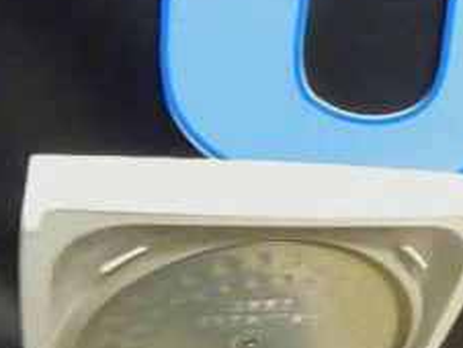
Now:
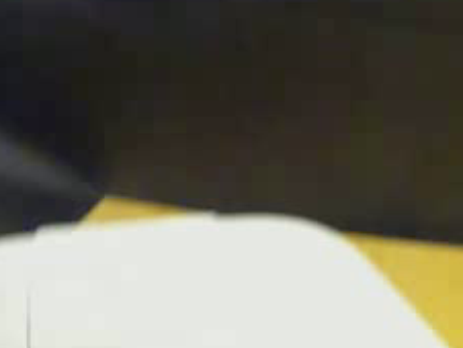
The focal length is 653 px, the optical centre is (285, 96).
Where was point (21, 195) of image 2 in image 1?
out of view
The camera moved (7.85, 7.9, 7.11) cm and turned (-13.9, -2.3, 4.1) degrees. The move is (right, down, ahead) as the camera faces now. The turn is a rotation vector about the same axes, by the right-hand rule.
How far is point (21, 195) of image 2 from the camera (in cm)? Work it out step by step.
Match in image 1: out of view, so can't triangulate
Depth ≈ 64.7 cm
